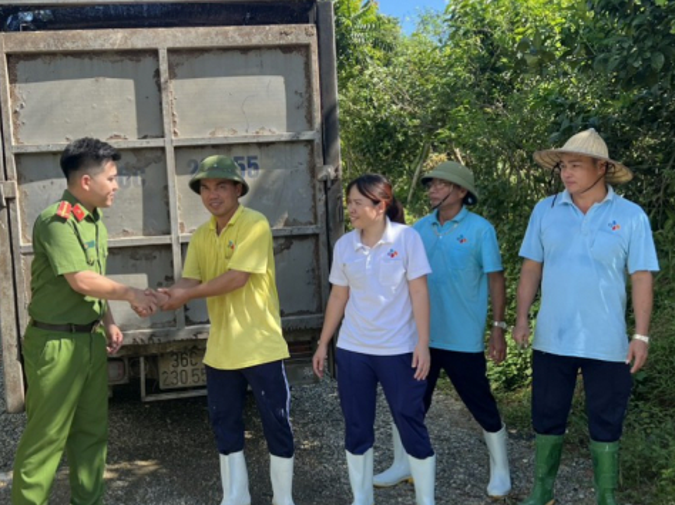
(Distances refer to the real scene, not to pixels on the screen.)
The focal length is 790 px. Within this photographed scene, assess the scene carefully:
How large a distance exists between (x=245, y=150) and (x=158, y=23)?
1140 millimetres

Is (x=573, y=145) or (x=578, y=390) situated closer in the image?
(x=573, y=145)

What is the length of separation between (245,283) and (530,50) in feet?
14.2

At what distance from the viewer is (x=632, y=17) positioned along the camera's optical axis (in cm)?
466

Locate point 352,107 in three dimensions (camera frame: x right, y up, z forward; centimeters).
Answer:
(18, 184, 1005)

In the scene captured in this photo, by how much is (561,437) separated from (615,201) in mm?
1150

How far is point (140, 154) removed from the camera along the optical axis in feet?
13.7

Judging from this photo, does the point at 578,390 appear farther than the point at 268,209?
Yes

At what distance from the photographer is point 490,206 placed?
23.3 ft

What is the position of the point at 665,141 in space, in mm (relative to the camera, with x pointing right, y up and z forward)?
(2289, 781, 5721)

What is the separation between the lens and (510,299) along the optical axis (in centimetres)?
672

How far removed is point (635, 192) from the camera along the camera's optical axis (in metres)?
5.90

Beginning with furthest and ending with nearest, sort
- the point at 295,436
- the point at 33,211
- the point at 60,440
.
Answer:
the point at 295,436 → the point at 33,211 → the point at 60,440

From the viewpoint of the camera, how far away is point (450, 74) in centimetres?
868

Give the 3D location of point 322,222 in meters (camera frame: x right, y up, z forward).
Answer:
(-0.09, 0.17, 4.46)

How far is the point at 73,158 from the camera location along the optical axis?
11.0 ft

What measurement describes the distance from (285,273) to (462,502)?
1518 millimetres

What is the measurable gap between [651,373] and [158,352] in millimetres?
2913

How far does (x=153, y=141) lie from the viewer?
418 cm

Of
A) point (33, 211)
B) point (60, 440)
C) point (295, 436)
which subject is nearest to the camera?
point (60, 440)

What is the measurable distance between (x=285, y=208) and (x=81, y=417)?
1577 mm

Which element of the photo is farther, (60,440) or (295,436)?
(295,436)

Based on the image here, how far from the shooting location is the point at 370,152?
398 inches
